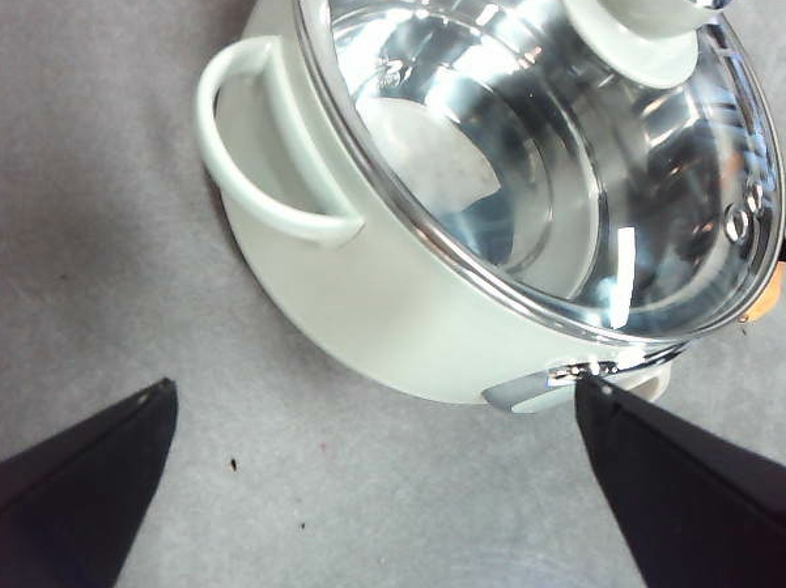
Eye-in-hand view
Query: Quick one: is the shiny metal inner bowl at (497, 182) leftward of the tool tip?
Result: No.
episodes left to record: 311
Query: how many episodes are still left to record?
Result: 311 episodes
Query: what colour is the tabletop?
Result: Grey
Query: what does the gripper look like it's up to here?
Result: Probably approaching or handling cookware
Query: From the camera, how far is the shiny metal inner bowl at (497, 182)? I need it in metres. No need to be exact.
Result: The camera is 0.38 m from the shiny metal inner bowl at (497, 182).
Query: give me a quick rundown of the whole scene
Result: A pale green pot with a shiny metal interior and a looped side handle sits on a grey surface, with a clear lid on it. Two dark gripper fingers reach in from the lower corners, with nothing held between them. A few small dark specks are scattered on the surface, and a bit of something orange shows at the right edge.
